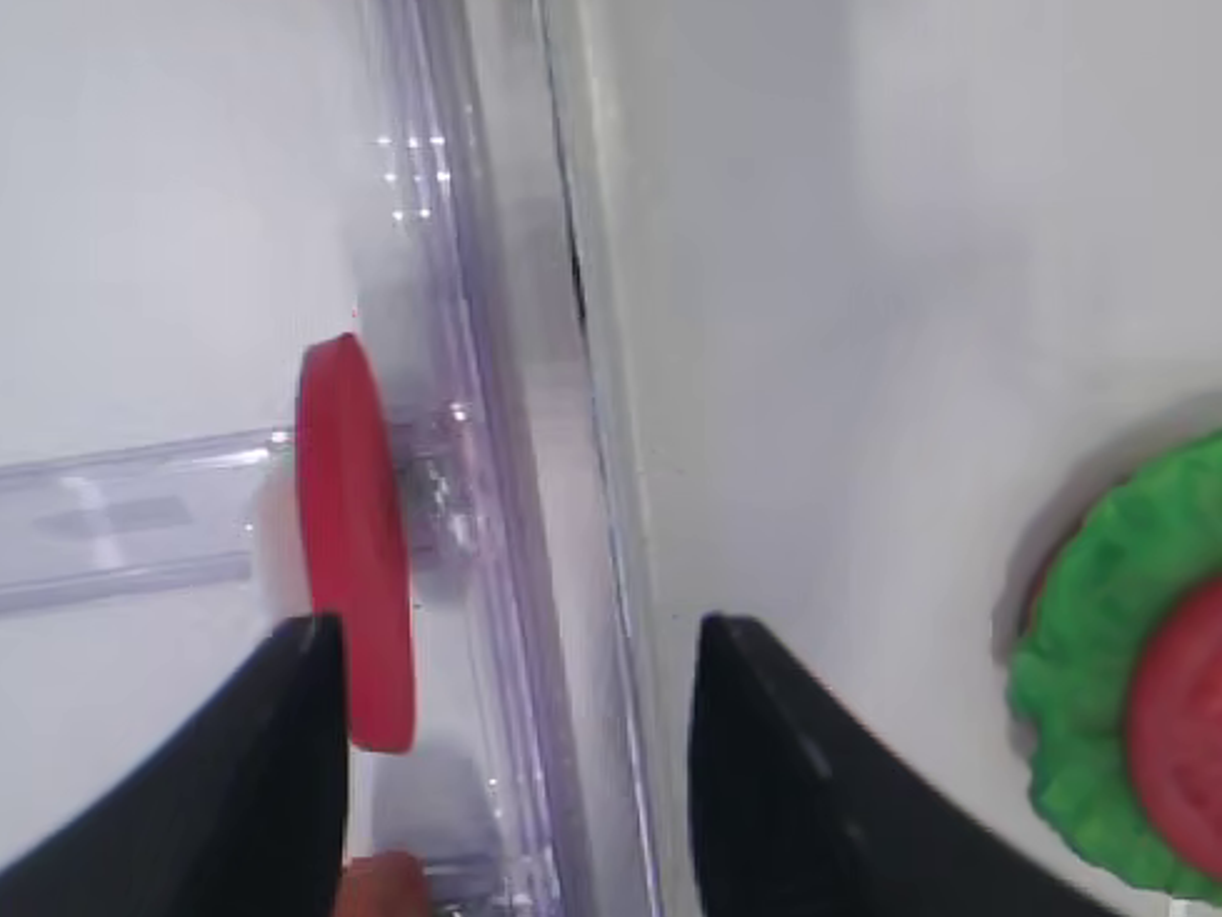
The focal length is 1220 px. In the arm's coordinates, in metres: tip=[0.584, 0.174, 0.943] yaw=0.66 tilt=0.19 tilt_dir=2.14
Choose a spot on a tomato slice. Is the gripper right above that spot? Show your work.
Tomato slice: pixel (351, 540)
Going straight down, the gripper lands at: (500, 378)
Error right in the image ≈ -0.026 m
Error up in the image ≈ -0.014 m
Image right, in the arm's axes = (cos(yaw), sin(yaw)) = (cos(0.66), sin(0.66)) = (0.790, 0.613)
Image up, in the arm's axes = (-sin(yaw), cos(yaw)) = (-0.613, 0.790)
Move = error right · image right + error up · image up = -0.026 · (0.790, 0.613) + (-0.014) · (-0.613, 0.790) = (-0.012, -0.027) m
Goal = tip + move = (0.584, 0.174) + (-0.012, -0.027) = (0.572, 0.147) m
Length of the move = √((-0.012)² + (-0.027)²) = 0.030 m
Lined up (within 0.02 m)? 0.030 ≥ 0.02, so no
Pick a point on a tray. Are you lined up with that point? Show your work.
Tray: pixel (840, 211)
Going straight down, the gripper lands at: (500, 378)
Error right in the image ≈ 0.075 m
Error up in the image ≈ 0.037 m
Image right, in the arm's axes = (cos(yaw), sin(yaw)) = (cos(0.66), sin(0.66)) = (0.790, 0.613)
Image up, in the arm's axes = (-sin(yaw), cos(yaw)) = (-0.613, 0.790)
Move = error right · image right + error up · image up = 0.075 · (0.790, 0.613) + 0.037 · (-0.613, 0.790) = (0.037, 0.075) m
Goal = tip + move = (0.584, 0.174) + (0.037, 0.075) = (0.621, 0.249) m
Length of the move = √(0.037² + 0.075²) = 0.084 m
Lined up (within 0.02 m)? 0.084 ≥ 0.02, so no
